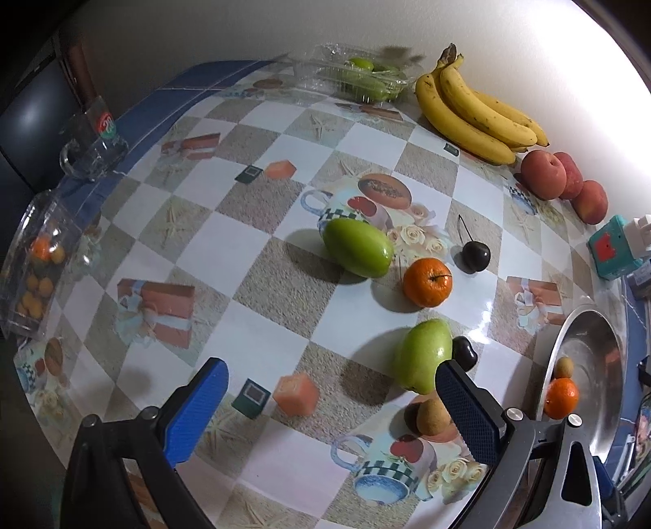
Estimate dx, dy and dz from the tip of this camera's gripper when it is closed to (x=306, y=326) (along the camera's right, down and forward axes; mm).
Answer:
(-16, -6, 46)

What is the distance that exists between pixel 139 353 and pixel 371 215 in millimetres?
234

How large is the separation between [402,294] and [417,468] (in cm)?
13.8

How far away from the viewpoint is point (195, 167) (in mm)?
228

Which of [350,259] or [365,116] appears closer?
[350,259]

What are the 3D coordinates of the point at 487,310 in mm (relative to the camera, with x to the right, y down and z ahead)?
(138, 21, 187)

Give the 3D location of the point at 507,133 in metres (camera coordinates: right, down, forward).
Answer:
(0.230, -0.198, 0.215)

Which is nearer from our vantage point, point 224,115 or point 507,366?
point 507,366

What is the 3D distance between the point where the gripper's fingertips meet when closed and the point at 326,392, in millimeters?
48

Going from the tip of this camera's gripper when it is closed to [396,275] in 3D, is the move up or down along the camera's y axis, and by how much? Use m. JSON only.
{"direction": "up", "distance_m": 0.044}

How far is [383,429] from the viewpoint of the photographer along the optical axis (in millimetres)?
152

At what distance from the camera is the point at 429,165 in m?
0.240

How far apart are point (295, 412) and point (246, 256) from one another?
125 millimetres

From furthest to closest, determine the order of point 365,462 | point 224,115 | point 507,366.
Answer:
point 224,115 → point 507,366 → point 365,462

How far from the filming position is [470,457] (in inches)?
5.64

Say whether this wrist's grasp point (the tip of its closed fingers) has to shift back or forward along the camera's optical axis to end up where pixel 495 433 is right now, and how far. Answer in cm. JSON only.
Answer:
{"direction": "back", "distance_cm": 7.2}

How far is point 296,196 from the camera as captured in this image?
0.215 metres

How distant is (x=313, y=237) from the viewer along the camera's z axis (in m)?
0.202

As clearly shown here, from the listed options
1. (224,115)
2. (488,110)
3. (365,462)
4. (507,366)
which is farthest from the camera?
(224,115)

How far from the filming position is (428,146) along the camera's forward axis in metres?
0.252

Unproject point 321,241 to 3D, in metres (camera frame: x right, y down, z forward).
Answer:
(-0.007, -0.036, 0.201)

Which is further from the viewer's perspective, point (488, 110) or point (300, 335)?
point (488, 110)

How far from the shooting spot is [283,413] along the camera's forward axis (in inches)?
6.02

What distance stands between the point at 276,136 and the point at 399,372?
267 mm

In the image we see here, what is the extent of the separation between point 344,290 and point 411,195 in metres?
0.120

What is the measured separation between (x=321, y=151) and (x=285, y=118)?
0.083 meters

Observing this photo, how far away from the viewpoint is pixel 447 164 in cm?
24.3
